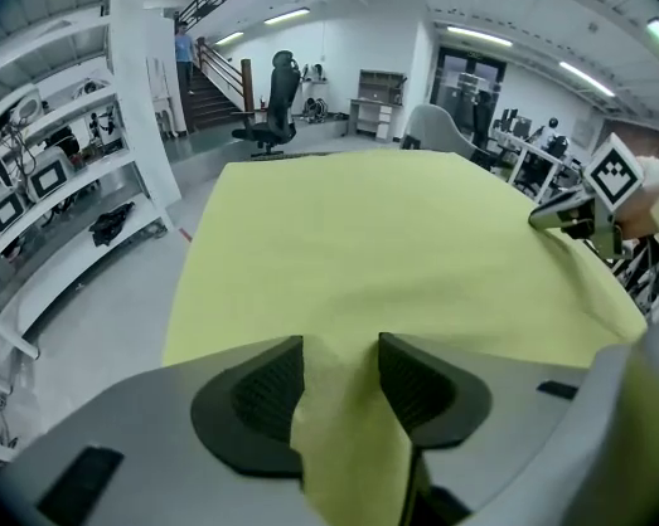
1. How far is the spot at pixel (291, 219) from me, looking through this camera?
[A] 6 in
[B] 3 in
A
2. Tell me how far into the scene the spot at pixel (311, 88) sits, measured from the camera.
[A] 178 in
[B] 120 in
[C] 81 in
B
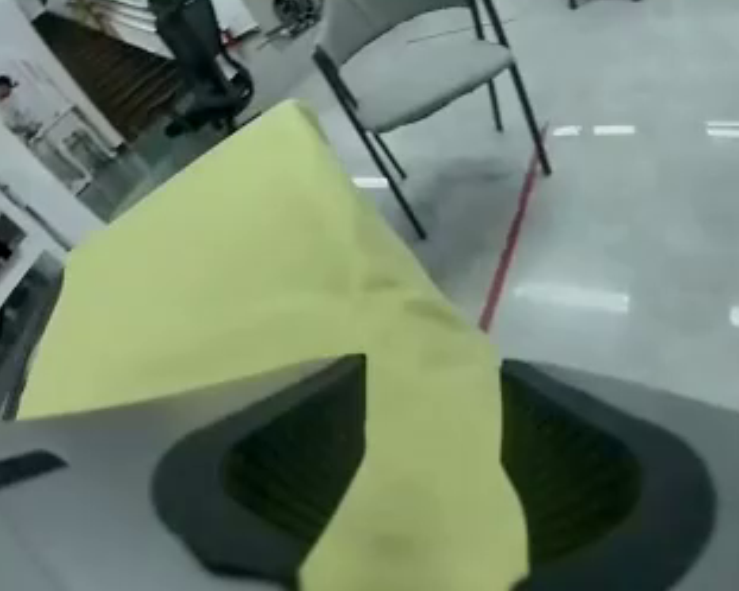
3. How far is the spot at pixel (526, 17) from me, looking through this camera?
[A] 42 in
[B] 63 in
B
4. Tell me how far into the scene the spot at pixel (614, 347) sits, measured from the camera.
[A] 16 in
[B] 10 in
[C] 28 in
C
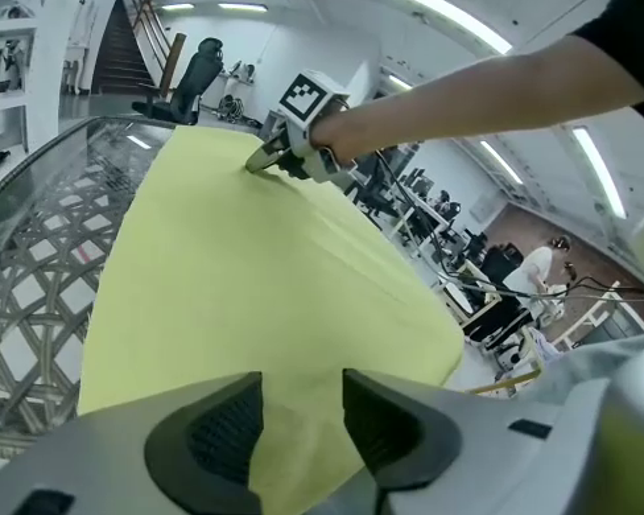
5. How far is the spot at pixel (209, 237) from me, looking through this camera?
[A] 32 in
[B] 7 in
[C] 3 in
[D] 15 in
B
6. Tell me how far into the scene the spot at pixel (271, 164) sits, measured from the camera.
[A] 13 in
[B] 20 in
A
